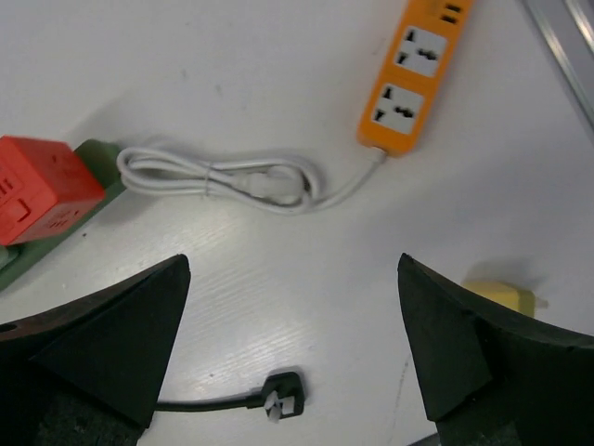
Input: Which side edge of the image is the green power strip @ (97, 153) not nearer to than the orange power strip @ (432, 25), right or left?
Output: Right
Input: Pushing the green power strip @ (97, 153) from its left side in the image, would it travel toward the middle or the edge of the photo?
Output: The middle
